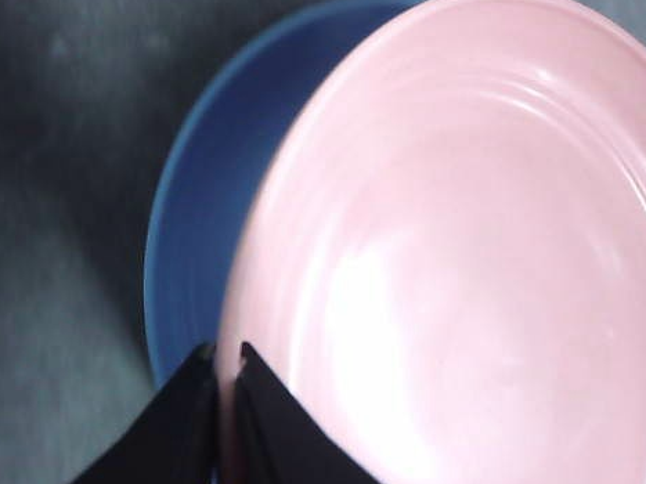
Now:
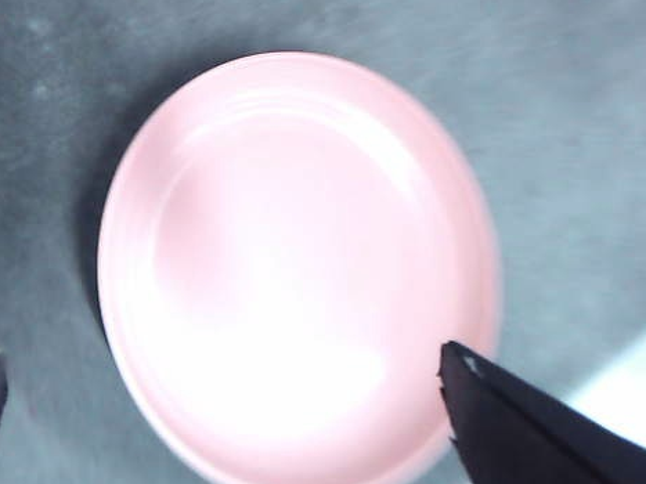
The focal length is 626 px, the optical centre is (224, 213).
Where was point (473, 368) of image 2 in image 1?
on the gripper
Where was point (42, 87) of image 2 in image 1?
[61, 43]
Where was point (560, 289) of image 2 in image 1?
out of view
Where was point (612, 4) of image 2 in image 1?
out of view
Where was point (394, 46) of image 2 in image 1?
out of view
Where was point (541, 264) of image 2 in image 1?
out of view
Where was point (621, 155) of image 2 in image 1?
out of view
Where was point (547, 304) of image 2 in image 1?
out of view
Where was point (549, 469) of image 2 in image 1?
on the gripper
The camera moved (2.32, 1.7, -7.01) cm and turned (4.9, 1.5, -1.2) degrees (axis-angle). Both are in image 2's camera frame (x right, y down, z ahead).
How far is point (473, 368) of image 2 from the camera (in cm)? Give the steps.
In image 1: it moves with the camera, so can't triangulate
Estimated depth: about 10.8 cm
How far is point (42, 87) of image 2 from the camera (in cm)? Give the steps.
In image 1: (61, 43)
Lens distortion: small
Corrected for the turn = (61, 43) rotated by (-4.9, -1.5, 1.2) degrees = (50, 95)
Parallax in x = 50 - 42 = 8 px, too small to triangulate
Estimated depth: about 29.0 cm
